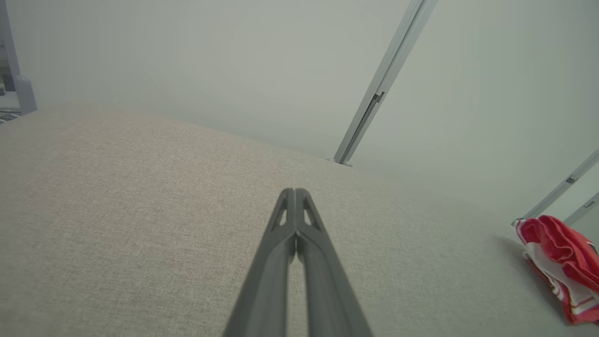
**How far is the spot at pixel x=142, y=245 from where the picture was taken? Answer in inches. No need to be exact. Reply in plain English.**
The distance between the lens and the spot at pixel x=142, y=245 is 8 in.

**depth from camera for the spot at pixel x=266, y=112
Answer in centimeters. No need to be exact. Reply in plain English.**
The distance between the lens and the spot at pixel x=266, y=112 is 72 cm.

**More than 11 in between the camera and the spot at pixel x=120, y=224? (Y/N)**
N

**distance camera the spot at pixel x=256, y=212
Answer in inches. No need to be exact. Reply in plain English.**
The spot at pixel x=256, y=212 lies at roughly 11 in from the camera.

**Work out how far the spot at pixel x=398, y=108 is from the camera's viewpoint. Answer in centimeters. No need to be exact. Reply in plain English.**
The z-distance from the camera to the spot at pixel x=398, y=108 is 75 cm.

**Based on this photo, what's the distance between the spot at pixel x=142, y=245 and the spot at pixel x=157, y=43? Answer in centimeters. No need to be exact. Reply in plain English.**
The 3D distance between the spot at pixel x=142, y=245 and the spot at pixel x=157, y=43 comes to 62 cm.

